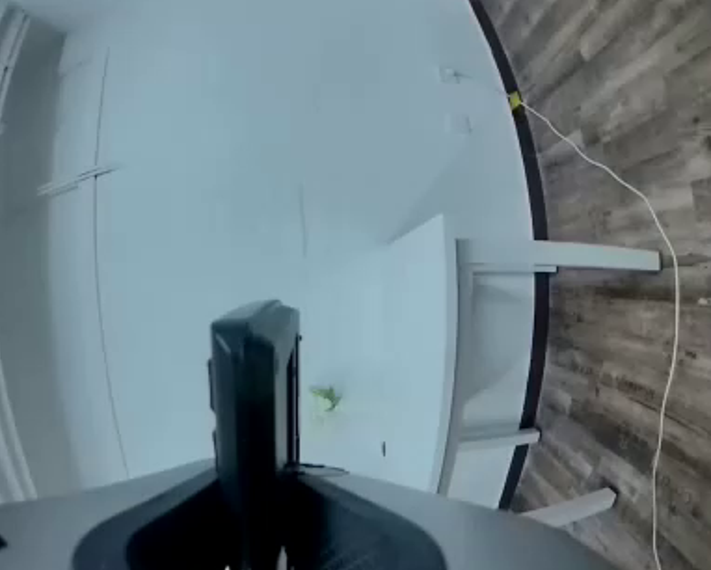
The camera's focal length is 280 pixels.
Question: What's the camera depth reading for the spot at pixel (261, 146)?
Answer: 110 cm.

Question: Calculate the distance from the spot at pixel (484, 325) to the spot at pixel (490, 393).
Answer: 31 cm.

Question: From this vantage point, how far off is the spot at pixel (408, 222)?
Answer: 118 cm.

Question: How far from the camera would you say the spot at pixel (484, 325) is?
Answer: 120 cm.

Question: how far is the spot at pixel (248, 254) from the spot at pixel (67, 92) in real life
Answer: 160 cm.

